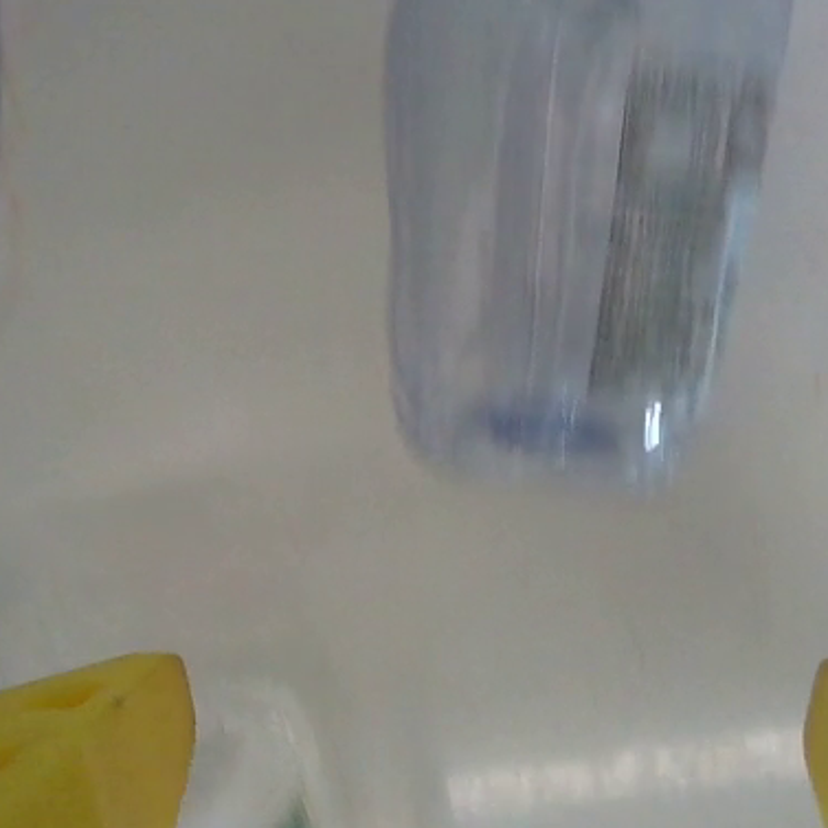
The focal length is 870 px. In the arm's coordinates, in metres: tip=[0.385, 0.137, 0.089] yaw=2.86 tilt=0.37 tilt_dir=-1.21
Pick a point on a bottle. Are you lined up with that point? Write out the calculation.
Bottle: pixel (589, 29)
Going straight down, the gripper lands at: (589, 504)
Gap right in the image ≈ -0.002 m
Gap up in the image ≈ 0.086 m
Image right, in the arm's axes = (cos(yaw), sin(yaw)) = (cos(2.86), sin(2.86)) = (-0.961, 0.278)
Image up, in the arm's axes = (-sin(yaw), cos(yaw)) = (-0.278, -0.961)
Move = gap right × image right + gap up × image up = -0.002 × (-0.961, 0.278) + 0.086 × (-0.278, -0.961) = (-0.022, -0.083) m
Goal = tip + move = (0.385, 0.137) + (-0.022, -0.083) = (0.363, 0.054) m
Distance to move = √((-0.022)² + (-0.083)²) = 0.086 m
Lined up (within 0.02 m)? 0.086 ≥ 0.02, so no
